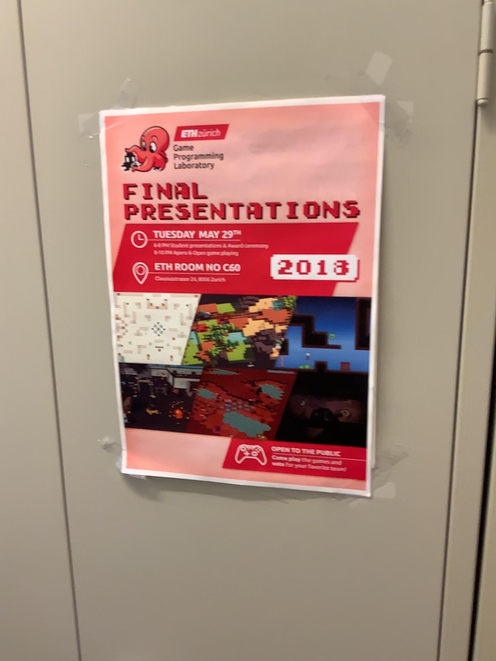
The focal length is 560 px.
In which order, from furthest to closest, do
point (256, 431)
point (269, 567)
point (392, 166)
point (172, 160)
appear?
point (269, 567)
point (256, 431)
point (172, 160)
point (392, 166)

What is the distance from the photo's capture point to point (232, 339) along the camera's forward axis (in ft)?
2.02

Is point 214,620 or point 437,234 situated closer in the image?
point 437,234

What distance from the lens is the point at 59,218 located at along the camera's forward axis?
64 cm

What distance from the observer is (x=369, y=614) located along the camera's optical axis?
67 cm

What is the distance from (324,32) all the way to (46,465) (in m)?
0.60

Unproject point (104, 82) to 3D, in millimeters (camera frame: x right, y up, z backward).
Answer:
(-154, 266, -595)

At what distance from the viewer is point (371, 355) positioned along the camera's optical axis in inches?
23.2

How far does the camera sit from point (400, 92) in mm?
533

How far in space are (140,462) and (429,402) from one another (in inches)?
13.7

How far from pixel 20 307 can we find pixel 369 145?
1.48ft

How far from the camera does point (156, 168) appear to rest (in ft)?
1.96

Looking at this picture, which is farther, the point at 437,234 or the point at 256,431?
the point at 256,431

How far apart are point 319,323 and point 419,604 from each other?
1.15ft

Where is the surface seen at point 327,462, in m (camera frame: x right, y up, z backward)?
(0.09, -0.15, -0.63)

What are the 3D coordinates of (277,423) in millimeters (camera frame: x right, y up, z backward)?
(33, -104, -628)

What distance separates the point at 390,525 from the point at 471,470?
0.11m

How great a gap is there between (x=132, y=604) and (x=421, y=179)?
635mm

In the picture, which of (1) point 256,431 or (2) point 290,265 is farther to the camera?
(1) point 256,431

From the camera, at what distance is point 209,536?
69cm

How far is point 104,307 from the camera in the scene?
0.65m

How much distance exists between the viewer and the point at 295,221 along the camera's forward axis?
0.58 meters

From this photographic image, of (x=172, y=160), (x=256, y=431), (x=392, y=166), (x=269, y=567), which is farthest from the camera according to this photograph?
(x=269, y=567)
